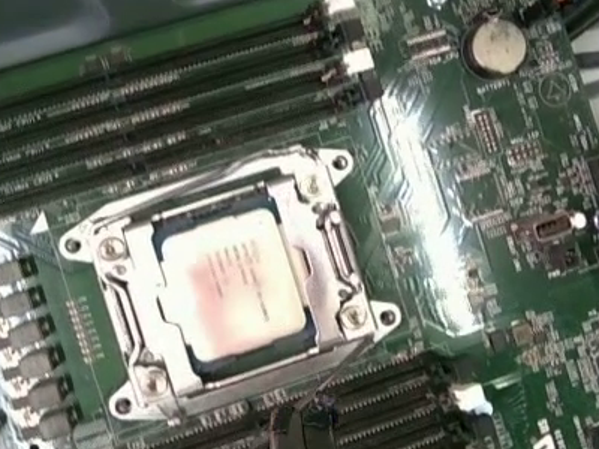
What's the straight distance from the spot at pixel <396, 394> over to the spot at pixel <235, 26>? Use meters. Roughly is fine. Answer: ~0.14 m
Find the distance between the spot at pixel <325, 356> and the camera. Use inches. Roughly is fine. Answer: ~8 in
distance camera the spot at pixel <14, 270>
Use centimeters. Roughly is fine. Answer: ~19 cm
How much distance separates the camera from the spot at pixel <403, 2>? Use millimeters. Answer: ~212 mm
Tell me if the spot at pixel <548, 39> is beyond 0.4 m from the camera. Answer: no
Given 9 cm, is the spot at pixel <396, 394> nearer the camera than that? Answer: no
